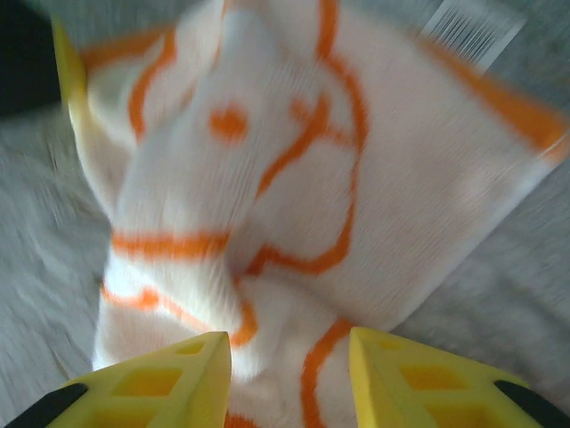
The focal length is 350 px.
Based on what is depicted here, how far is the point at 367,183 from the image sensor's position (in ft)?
0.463

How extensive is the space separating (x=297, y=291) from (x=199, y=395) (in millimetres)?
77

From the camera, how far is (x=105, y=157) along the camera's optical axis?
0.547 feet

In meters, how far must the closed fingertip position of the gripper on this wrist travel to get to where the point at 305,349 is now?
0.047

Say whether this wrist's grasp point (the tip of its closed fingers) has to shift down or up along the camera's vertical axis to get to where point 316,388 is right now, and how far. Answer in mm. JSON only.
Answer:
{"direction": "down", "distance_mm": 34}

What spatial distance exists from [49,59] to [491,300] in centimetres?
19.6

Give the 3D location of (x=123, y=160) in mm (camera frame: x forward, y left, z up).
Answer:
(164, 77, 26)

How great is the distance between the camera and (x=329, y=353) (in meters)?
0.137

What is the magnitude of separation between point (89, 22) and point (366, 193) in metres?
0.167

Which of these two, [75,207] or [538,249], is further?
[75,207]

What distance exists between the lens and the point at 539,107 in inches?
5.04

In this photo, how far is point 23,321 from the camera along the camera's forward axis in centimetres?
17.6

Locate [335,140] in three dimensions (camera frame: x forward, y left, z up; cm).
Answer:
(14.3, -2.0, 3.0)

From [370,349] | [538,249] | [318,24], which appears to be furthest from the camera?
[318,24]

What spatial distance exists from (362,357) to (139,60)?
16.5 cm

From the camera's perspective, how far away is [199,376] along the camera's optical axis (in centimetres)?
6.7

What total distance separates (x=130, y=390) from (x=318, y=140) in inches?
4.27

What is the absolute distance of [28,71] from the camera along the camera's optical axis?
0.432 feet

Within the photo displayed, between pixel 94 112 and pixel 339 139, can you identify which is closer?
pixel 339 139

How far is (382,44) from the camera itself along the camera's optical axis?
143 mm

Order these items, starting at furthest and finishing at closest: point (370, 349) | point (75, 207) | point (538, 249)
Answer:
1. point (75, 207)
2. point (538, 249)
3. point (370, 349)

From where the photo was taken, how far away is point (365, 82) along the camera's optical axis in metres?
0.144

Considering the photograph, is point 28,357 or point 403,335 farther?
point 28,357

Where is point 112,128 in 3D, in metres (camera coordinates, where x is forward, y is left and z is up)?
(0.164, 0.082, 0.041)

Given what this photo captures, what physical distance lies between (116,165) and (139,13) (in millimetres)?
78

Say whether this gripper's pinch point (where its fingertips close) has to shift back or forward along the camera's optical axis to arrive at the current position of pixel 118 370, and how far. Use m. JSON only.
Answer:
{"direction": "back", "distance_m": 0.024}

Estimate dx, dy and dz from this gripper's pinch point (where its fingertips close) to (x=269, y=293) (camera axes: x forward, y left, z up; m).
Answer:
(0.041, 0.008, 0.005)
